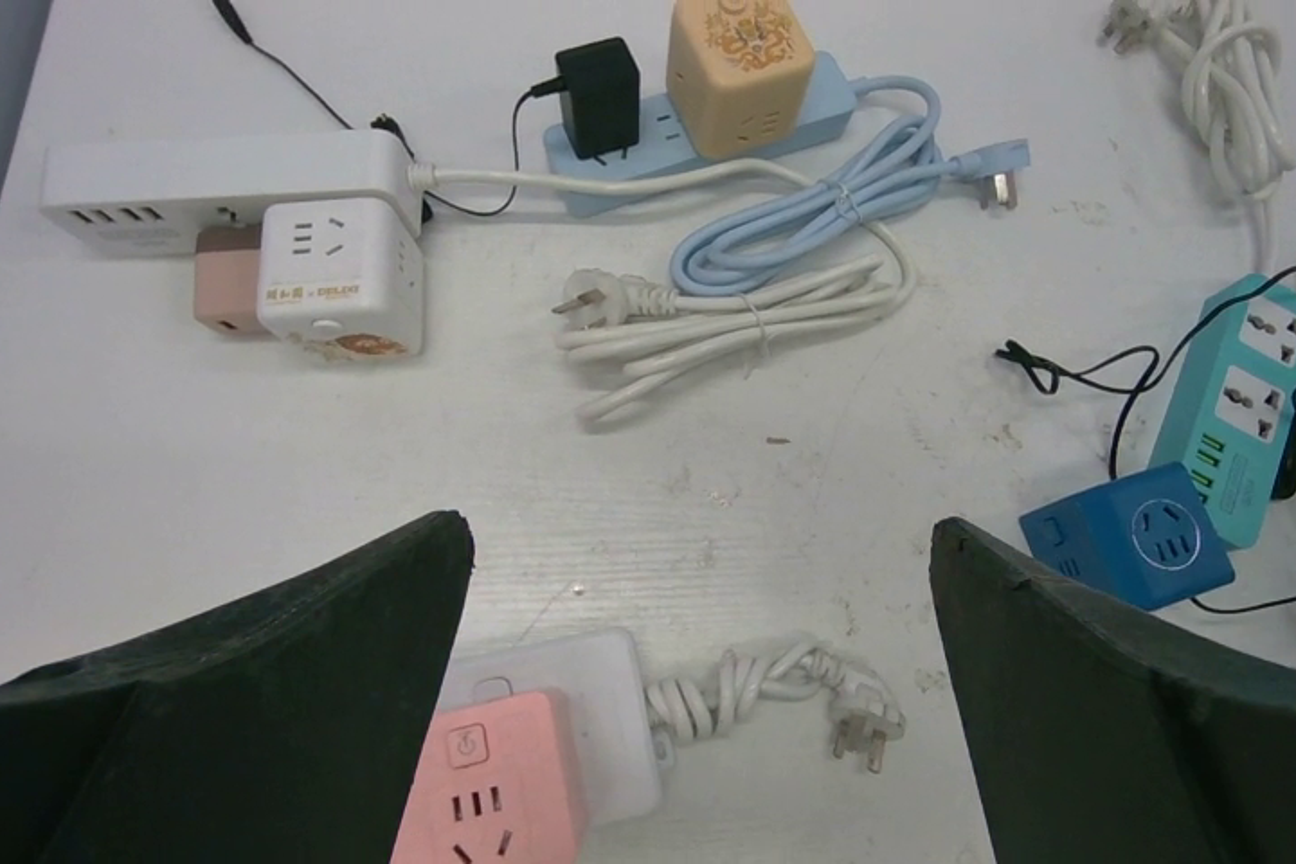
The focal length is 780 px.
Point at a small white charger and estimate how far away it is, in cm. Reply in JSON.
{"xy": [339, 269], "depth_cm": 33.7}
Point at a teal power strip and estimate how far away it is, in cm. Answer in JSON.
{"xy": [1230, 414], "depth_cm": 40.4}
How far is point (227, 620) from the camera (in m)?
0.092
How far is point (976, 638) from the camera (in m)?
0.121
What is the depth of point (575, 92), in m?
0.361
